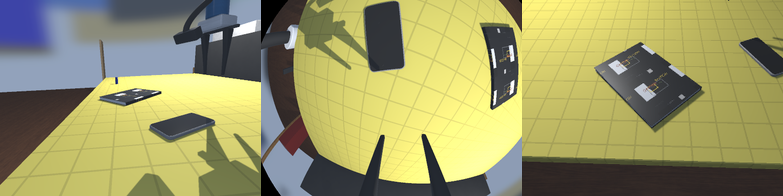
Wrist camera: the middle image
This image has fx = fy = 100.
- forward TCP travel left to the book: 8 cm.
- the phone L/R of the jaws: Left.
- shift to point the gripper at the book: 25 cm to the right, 11 cm up.
